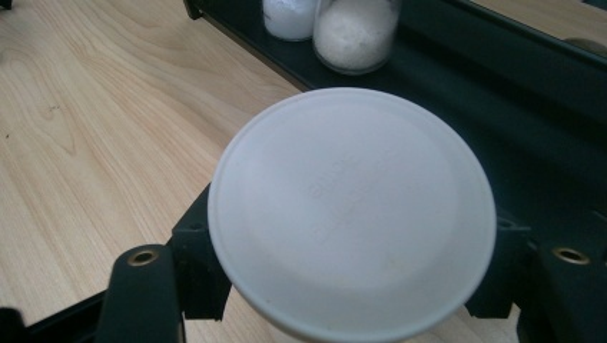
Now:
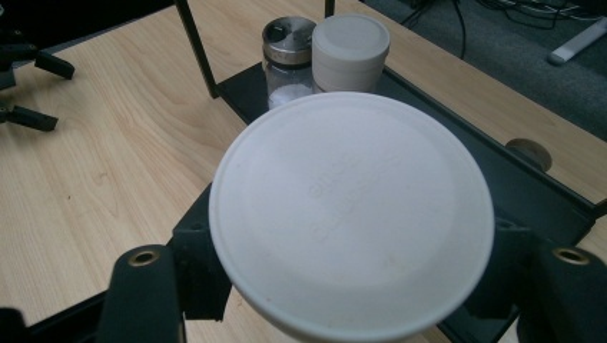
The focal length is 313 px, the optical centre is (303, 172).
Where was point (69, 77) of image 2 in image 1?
[8, 7]
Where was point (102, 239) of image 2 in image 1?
[53, 181]
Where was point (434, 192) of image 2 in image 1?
moved
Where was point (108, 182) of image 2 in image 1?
[60, 115]
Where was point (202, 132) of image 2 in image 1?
[181, 54]
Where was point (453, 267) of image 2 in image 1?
on the gripper
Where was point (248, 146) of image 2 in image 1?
moved
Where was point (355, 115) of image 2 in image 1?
moved
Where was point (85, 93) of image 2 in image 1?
[28, 22]
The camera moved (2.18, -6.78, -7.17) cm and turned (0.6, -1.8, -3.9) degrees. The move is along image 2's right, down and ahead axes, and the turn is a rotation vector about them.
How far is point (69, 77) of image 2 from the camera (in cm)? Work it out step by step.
In image 1: (8, 7)
Lens distortion: small
Without the rotation = (8, 7) rotated by (-0.6, 1.8, 3.9) degrees = (39, -3)
Shift in y = -3 − 77 = -80 px
Pixels from centre = -3 − 172 = -175 px
Depth = (focal length × move down − pixels from centre × move ahead) / shift = (313 × (-6.78) − (-175) × (-7.17)) / (-80) = (-2122.14 − 1254.75) / (-80) = -3376.89 / (-80) = 42.2 cm
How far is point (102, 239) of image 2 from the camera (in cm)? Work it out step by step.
In image 1: (53, 181)
Lens distortion: small
Without the rotation = (53, 181) rotated by (-0.6, 1.8, 3.9) degrees = (69, 168)
Shift in y = 168 − 239 = -71 px
Pixels from centre = 168 − 172 = -4 px
Depth = (focal length × move down − pixels from centre × move ahead) / shift = (313 × (-6.78) − (-4) × (-7.17)) / (-71) = (-2122.14 − 28.68) / (-71) = -2150.82 / (-71) = 30.3 cm
